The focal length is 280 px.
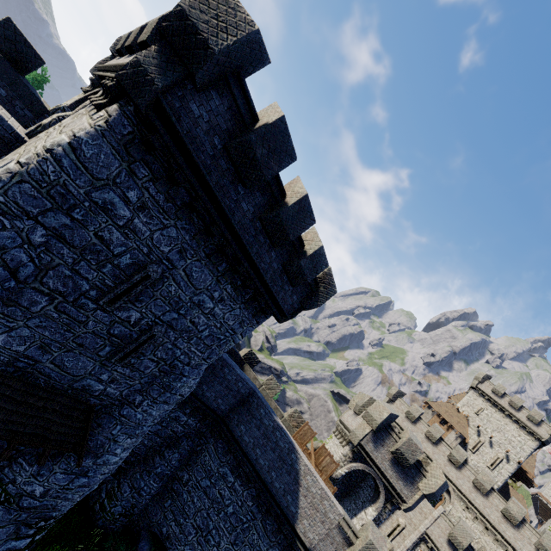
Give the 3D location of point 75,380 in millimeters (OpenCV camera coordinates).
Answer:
(-6874, 3592, 9461)

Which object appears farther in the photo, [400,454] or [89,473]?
[400,454]

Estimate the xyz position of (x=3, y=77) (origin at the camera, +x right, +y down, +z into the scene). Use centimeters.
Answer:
(-924, -670, 934)

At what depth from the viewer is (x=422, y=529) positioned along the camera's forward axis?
89.0 feet

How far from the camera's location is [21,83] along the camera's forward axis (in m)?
9.62

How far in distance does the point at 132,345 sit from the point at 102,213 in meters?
4.89

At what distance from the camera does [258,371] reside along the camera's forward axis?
7662 cm

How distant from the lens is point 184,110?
21.8 feet

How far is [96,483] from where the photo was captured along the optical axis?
37.7 feet

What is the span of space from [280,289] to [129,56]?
9.96 m

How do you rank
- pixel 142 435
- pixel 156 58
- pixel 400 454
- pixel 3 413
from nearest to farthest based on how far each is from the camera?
pixel 156 58
pixel 3 413
pixel 142 435
pixel 400 454

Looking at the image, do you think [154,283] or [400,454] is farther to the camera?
[400,454]

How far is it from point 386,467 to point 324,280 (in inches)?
629

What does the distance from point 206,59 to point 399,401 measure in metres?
43.4

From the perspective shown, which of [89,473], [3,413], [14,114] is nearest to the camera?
[3,413]

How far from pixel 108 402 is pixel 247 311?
21.1 ft

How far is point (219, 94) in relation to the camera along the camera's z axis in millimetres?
6852

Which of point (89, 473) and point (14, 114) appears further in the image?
point (89, 473)

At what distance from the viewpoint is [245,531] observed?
15820 mm

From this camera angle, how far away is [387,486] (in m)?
19.4

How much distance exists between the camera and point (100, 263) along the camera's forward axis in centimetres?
792

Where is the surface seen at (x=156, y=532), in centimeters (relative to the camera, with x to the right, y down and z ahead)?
(-689, 1484, 1591)

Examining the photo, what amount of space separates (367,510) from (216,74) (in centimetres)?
2645
